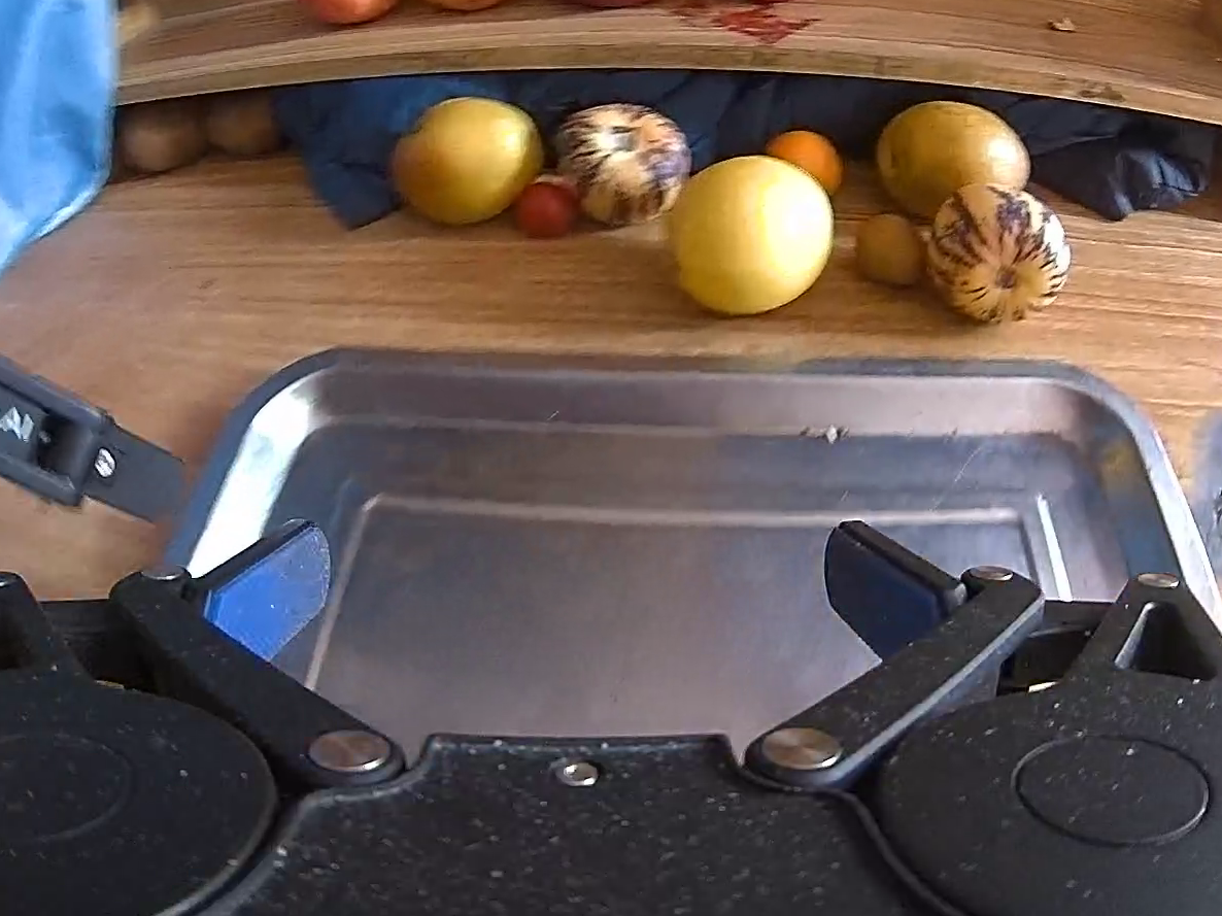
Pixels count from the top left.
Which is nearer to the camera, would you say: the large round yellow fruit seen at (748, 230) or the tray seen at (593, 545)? the tray
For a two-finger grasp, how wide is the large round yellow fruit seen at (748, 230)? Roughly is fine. about 6 centimetres
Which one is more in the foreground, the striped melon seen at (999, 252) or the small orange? the striped melon
